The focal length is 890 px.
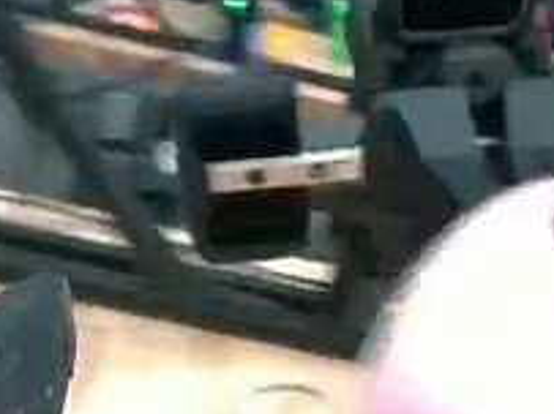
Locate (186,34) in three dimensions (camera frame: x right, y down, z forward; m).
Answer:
(-0.183, -0.360, 1.845)

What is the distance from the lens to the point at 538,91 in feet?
0.869

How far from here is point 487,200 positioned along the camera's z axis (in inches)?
9.67

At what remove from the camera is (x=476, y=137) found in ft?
0.874

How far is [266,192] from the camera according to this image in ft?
0.922

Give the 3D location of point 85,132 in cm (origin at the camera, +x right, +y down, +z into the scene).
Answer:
(-13.3, -5.3, 63.4)

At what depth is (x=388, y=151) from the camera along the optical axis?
0.261 metres

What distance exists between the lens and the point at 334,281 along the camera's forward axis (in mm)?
691

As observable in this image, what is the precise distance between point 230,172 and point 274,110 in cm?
2.4

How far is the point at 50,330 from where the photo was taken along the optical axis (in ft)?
0.327

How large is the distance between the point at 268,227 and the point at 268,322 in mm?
380

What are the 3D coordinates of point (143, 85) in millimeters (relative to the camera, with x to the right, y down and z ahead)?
(-247, -229, 1677)

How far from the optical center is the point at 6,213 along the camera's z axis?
741 millimetres

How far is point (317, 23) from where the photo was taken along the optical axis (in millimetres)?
2166
